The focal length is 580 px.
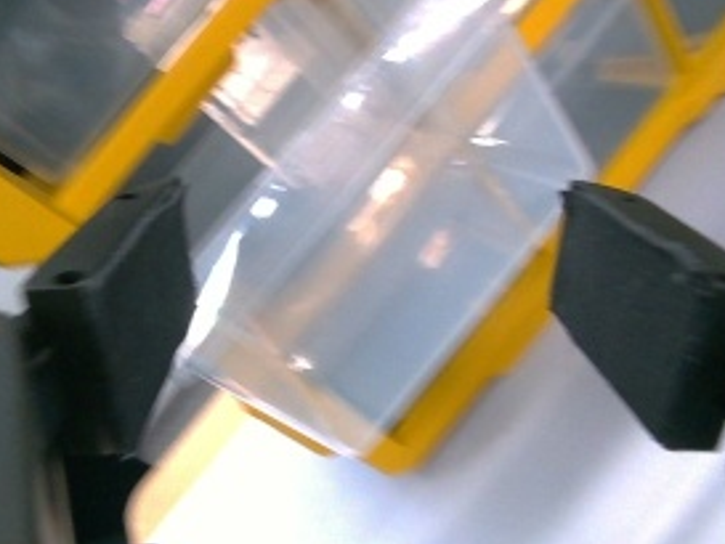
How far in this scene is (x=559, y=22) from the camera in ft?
0.85

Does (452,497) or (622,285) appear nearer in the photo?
(622,285)

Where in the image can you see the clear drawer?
(375, 242)

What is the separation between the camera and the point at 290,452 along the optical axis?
1.224 ft

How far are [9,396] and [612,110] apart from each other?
0.986ft

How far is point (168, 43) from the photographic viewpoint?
192 millimetres

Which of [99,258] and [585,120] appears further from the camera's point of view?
[585,120]

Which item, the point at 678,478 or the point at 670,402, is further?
the point at 678,478

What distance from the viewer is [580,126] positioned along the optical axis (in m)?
0.28

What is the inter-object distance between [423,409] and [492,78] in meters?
0.18

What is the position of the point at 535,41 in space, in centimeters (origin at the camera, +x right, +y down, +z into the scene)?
(7.5, -10.1, 25.3)

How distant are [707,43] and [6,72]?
32.7 centimetres

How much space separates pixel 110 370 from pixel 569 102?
25.9 cm

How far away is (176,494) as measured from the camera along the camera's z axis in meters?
0.44

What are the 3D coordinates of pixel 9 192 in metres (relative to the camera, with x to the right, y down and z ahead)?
(-0.108, -0.024, 0.171)

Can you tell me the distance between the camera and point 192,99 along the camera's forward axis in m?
0.19

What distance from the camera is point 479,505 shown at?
0.875ft

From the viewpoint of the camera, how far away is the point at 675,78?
306 millimetres
